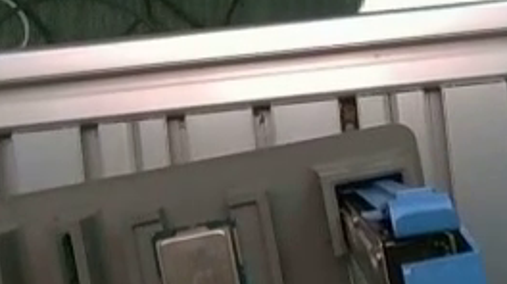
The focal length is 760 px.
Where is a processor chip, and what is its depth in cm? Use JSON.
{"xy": [198, 260], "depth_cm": 32.8}
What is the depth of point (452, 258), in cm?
19.5
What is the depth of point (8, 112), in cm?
34.9
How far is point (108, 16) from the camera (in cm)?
118.3
